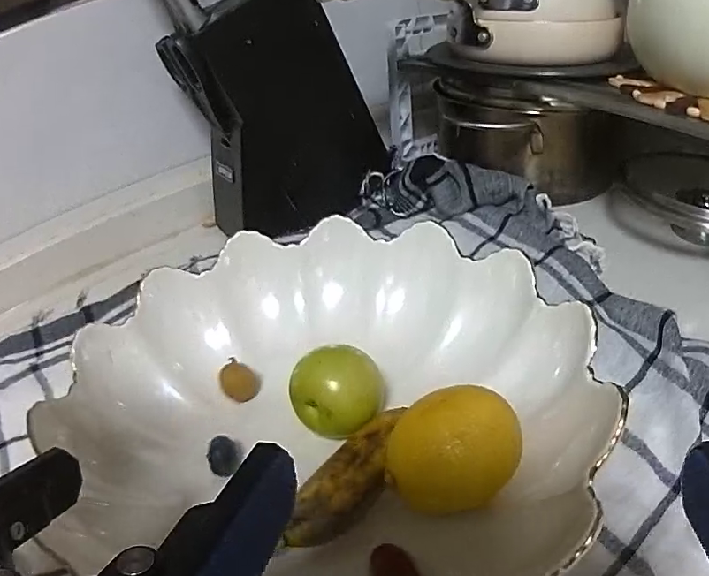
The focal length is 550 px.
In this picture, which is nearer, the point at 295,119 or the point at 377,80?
the point at 295,119

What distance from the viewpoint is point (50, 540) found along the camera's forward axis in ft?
0.60

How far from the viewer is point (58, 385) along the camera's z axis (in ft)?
1.20

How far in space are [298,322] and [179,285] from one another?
0.265 ft

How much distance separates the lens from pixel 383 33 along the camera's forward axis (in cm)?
52.6

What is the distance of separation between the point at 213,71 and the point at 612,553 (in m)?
0.41

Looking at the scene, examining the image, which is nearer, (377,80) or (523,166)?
(523,166)

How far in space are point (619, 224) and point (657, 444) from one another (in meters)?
0.26

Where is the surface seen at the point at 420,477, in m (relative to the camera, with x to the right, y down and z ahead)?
(0.025, 0.078, 0.214)

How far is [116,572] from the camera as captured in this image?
75 mm

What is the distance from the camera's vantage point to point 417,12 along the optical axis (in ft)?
1.73

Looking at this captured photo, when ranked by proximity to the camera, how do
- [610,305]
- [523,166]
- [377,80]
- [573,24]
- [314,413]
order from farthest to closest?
[377,80], [523,166], [573,24], [610,305], [314,413]

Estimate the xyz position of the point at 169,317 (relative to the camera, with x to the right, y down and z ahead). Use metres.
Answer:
(-0.117, 0.018, 0.329)

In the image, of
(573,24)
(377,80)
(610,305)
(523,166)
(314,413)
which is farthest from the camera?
(377,80)

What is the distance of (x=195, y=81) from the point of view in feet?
1.36

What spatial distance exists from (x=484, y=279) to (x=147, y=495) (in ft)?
0.74

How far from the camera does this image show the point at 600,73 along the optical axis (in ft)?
1.32

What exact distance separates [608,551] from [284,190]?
375 millimetres

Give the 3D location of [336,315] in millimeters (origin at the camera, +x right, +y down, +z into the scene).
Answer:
(-12, 17, 345)

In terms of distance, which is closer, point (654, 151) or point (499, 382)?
point (499, 382)

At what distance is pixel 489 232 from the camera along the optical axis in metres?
0.44

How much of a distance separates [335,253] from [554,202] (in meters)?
0.24

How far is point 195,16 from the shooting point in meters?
0.37
